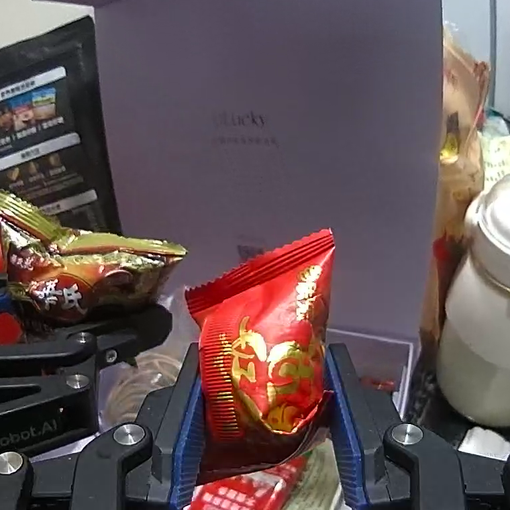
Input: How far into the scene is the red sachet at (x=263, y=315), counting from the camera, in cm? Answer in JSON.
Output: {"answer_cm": 10.5}
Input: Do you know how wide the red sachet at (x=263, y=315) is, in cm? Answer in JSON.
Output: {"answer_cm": 3.2}
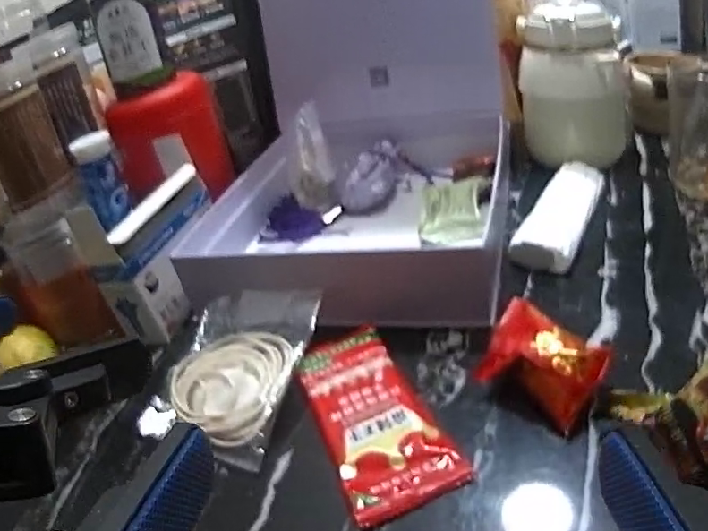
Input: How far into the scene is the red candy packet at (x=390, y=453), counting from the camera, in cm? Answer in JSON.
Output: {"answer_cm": 26.3}
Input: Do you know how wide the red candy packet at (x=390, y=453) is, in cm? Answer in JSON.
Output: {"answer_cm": 5.5}
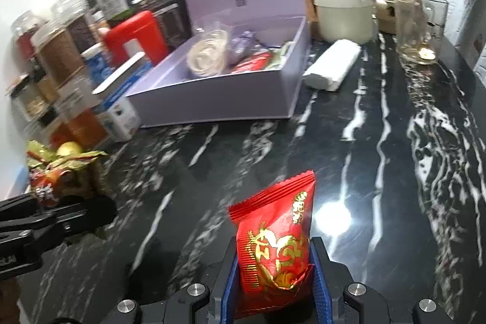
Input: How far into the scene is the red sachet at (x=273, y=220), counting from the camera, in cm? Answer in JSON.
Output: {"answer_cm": 10.5}
